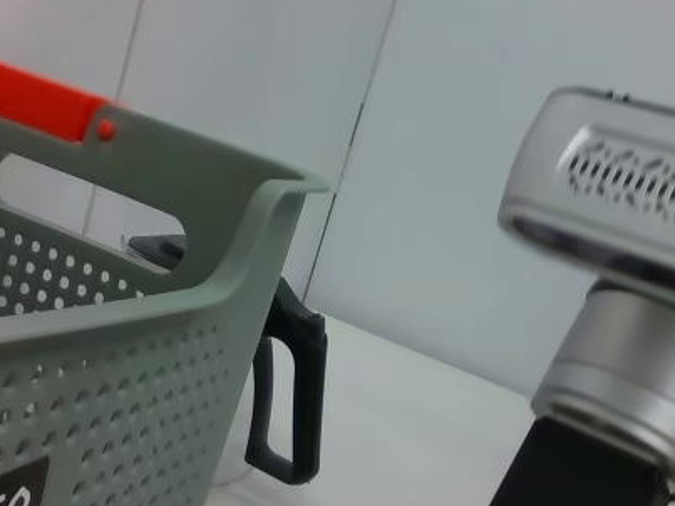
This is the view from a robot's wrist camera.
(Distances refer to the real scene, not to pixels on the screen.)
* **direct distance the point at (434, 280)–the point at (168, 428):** 63.3 cm
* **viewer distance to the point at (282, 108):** 84.9 cm
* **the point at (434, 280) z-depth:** 94.9 cm
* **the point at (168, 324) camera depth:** 30.5 cm
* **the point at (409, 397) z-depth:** 80.9 cm
